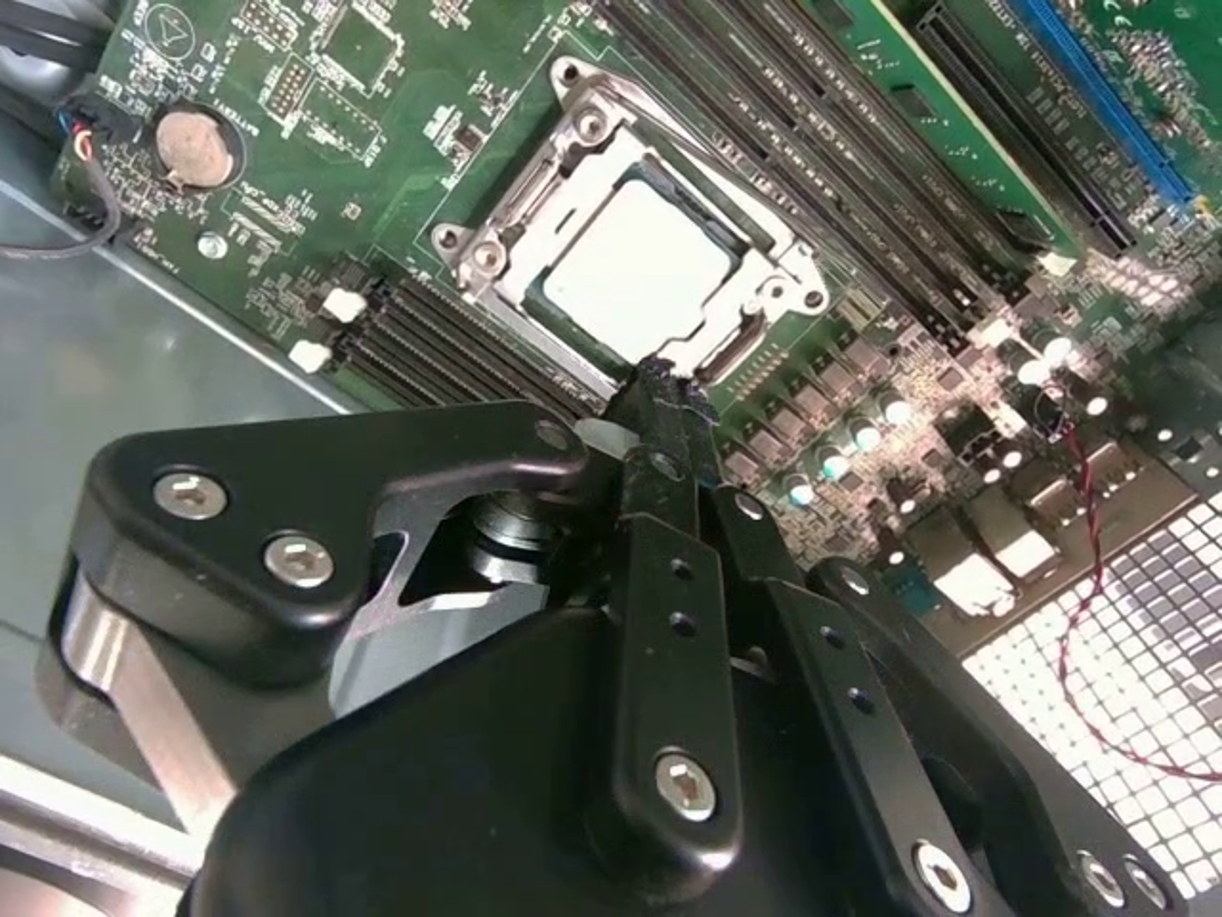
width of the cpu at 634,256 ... 4.2 centimetres
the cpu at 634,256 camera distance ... 21.2 centimetres
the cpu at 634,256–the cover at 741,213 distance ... 3.3 centimetres
